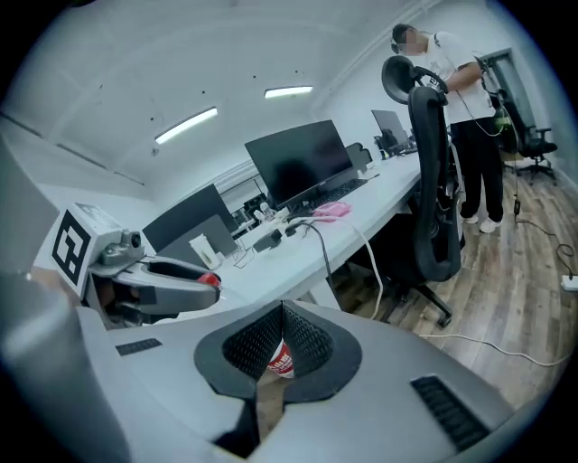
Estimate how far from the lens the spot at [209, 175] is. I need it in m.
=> 2.863 meters
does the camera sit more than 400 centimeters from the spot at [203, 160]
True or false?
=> false
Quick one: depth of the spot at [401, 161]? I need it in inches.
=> 29.9 inches
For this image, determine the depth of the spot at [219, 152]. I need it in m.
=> 2.826 meters
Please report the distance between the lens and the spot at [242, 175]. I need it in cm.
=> 334.9 centimeters
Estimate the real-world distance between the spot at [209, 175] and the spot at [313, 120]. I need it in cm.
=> 335.1 centimeters
